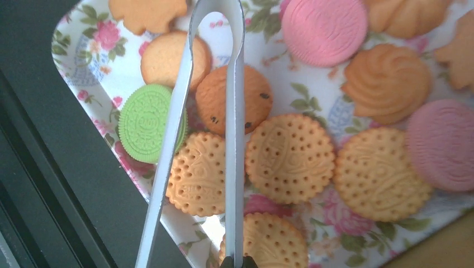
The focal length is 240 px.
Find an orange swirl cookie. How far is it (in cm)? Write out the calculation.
Pixel: (387, 86)
Opposite edges: (353, 99), (425, 63)
Apparent size = sqrt((425 - 353)^2 + (99 - 63)^2) = 80 px
True size ≈ 3.8 cm
Depth = focal length * true size / apparent size = 240 * 3.8 / 80 = 11.4 cm
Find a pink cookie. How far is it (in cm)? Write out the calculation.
Pixel: (323, 23)
Opposite edges: (283, 33), (366, 33)
Apparent size = 366 - 283 = 83 px
True size ≈ 4.3 cm
Depth = focal length * true size / apparent size = 240 * 4.3 / 83 = 12.4 cm
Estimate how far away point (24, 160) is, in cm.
16.5
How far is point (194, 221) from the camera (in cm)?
14.4
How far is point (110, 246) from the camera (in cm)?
15.6
